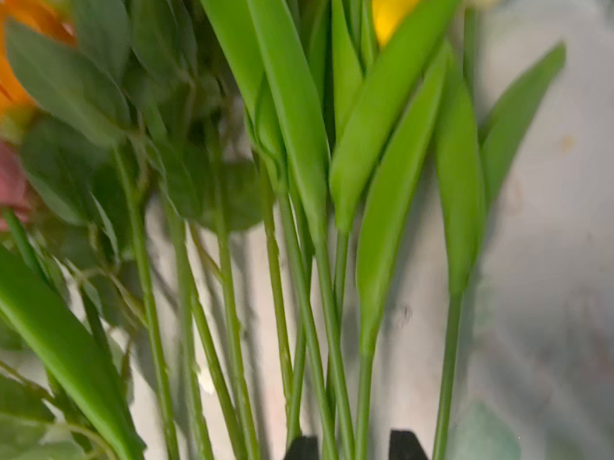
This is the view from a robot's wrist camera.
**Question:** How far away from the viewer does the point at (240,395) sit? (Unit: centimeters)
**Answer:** 18.0 centimeters

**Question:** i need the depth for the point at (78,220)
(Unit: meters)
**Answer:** 0.189 meters

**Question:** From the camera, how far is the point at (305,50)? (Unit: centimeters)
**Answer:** 16.7 centimeters

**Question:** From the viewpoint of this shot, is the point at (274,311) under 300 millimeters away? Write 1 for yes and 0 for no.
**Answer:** 1

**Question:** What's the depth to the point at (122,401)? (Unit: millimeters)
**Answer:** 181 millimeters

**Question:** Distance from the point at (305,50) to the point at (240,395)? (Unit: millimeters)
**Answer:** 144 millimeters

